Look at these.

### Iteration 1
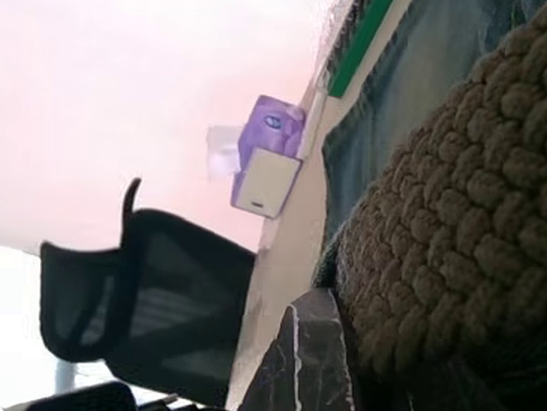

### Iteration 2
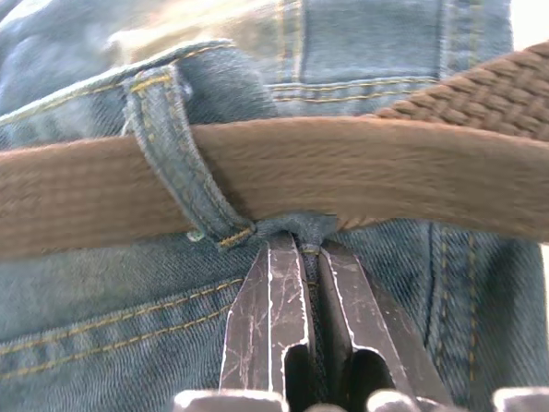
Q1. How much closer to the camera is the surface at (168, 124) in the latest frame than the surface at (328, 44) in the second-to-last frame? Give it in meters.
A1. 0.482 m

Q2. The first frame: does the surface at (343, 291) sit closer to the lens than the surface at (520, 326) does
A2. no

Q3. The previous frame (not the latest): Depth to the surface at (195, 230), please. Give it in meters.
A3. roughly 0.987 m

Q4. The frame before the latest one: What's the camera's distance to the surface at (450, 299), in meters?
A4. roughly 0.064 m

